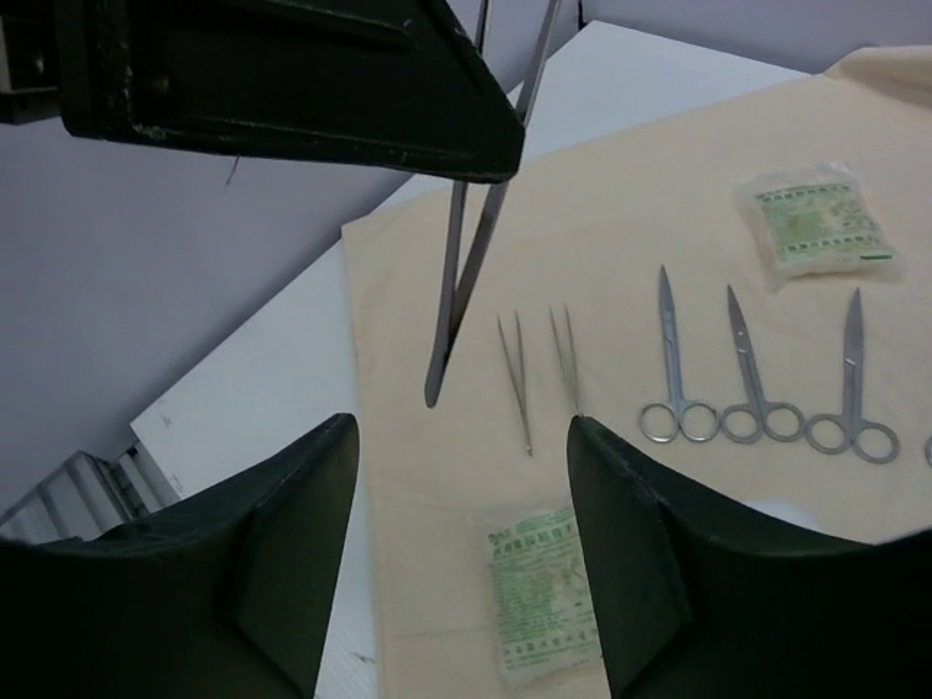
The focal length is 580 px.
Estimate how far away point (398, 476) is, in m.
0.434
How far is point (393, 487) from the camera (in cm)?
43.0
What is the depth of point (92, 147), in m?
0.414
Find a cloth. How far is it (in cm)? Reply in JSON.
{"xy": [622, 204], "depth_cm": 52.9}
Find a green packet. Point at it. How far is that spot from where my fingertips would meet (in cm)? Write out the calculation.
Where the fingertips would meet: at (451, 420), depth ≈ 14.9 cm
Green packet: at (810, 222), depth ≈ 44.3 cm
Forward = object depth − fingertip depth = 44.3 − 14.9 = 29.4 cm
Right of the fingertips ≈ 27.4 cm
Down from the fingertips ≈ -11.7 cm
Total distance = √(forward² + right² + down²) = √(29.4² + 27.4² + (-11.7)²) = 41.9 cm
